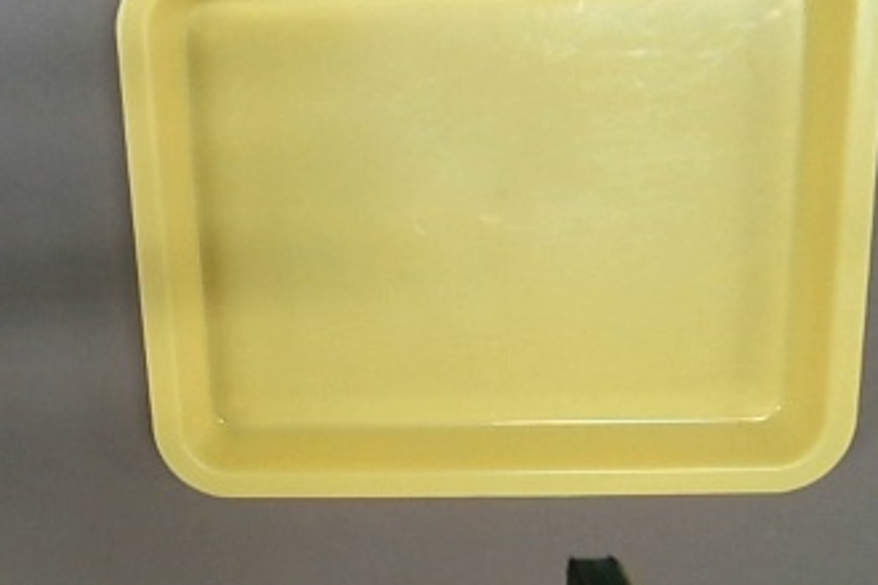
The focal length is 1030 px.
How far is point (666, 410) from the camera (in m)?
0.510
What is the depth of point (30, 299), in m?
0.521
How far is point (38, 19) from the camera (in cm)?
48.8
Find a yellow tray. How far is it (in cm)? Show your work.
Location: (501, 211)
Opposite edges: (137, 234), (871, 202)
Span in pixels = √((871 − 137)² + (234 − 202)²) = 735 px
Physical span ≈ 33.0 cm
Depth = focal length × physical span / span in pixels = 1030 × 33.0 / 735 = 46.2 cm
